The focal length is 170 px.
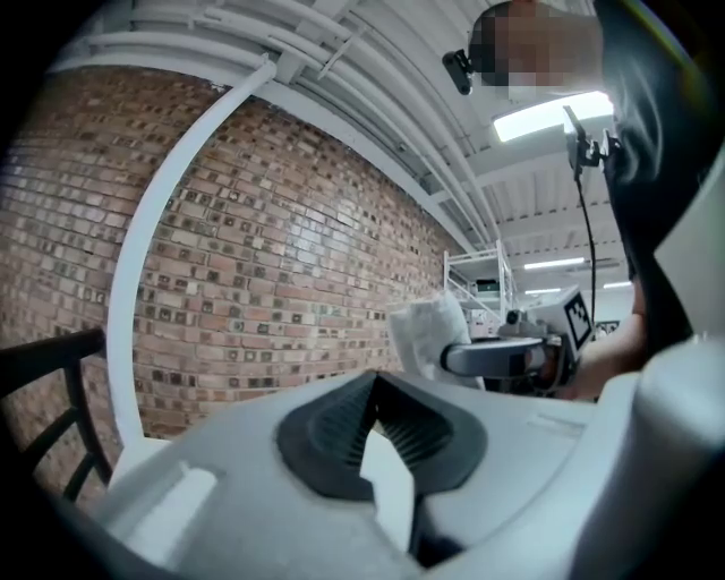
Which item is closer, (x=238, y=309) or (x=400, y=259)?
(x=238, y=309)

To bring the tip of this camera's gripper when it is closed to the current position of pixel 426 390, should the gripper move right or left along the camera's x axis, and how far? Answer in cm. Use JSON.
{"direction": "right", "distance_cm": 2.3}

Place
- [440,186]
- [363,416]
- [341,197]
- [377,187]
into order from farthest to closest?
1. [440,186]
2. [377,187]
3. [341,197]
4. [363,416]

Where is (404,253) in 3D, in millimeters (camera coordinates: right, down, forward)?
(328, -288, 1386)

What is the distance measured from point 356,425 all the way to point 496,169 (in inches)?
85.56

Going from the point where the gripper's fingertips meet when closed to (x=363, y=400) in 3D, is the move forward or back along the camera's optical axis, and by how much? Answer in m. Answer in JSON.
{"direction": "back", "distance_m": 0.022}

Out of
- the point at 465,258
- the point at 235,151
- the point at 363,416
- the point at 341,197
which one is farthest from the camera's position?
the point at 465,258

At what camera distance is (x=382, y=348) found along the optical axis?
1.13 m

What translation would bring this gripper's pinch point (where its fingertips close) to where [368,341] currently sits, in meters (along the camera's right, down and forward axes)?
(0.012, 0.291, 0.946)

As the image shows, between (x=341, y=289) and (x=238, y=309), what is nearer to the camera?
(x=238, y=309)

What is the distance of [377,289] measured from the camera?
3.754 ft

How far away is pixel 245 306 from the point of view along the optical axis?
633mm

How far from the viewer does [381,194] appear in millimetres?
1263

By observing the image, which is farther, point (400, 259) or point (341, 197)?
point (400, 259)

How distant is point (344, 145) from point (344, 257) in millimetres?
883

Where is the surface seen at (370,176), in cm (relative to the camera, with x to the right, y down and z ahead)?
(4.2, -88.0, 120.4)

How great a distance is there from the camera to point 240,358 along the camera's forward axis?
594mm

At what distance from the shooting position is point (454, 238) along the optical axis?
2.20m

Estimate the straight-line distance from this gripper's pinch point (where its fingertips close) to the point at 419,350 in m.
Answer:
0.07

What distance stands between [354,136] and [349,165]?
33.8 centimetres

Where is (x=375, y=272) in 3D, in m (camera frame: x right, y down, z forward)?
(0.067, -0.103, 1.144)

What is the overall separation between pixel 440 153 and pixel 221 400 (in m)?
2.68

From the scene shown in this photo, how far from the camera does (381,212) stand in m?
1.24

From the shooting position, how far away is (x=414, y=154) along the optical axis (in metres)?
1.68

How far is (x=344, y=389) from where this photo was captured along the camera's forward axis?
0.08 metres

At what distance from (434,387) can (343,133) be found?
5.136 feet

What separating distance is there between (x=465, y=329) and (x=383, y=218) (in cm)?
123.7
